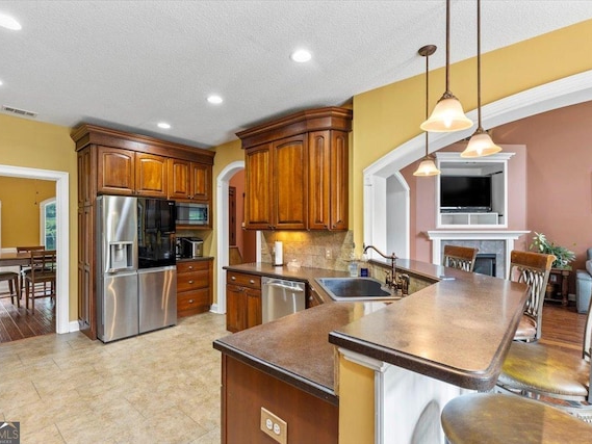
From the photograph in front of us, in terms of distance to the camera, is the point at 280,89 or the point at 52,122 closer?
the point at 280,89

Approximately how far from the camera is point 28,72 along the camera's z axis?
2585 millimetres

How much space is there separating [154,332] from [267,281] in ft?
6.34

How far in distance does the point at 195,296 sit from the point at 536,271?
14.6 feet

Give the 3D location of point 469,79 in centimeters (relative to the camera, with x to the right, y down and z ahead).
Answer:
(141, -116, 254)

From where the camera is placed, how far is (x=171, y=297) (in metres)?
4.36

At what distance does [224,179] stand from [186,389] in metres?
3.34

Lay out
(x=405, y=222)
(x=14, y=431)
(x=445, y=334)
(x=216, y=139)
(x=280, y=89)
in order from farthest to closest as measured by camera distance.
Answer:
(x=405, y=222) → (x=216, y=139) → (x=280, y=89) → (x=14, y=431) → (x=445, y=334)

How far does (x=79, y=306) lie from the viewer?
417 cm

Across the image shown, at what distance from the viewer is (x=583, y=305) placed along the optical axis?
16.5ft

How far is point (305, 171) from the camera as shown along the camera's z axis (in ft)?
11.5

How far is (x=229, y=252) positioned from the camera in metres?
5.64

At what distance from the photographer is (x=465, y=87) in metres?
2.56

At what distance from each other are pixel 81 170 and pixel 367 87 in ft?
12.5

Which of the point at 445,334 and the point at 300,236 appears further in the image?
the point at 300,236

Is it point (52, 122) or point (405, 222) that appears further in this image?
point (405, 222)

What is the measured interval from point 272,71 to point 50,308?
18.5 feet

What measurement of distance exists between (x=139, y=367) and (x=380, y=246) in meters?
2.82

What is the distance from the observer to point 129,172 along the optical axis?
4.11m

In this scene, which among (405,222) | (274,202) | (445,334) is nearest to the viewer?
(445,334)

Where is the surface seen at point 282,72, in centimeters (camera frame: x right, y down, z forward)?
(-12, -132, 271)

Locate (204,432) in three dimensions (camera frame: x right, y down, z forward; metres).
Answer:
(-0.66, 1.50, 2.17)

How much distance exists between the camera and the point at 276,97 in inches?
128
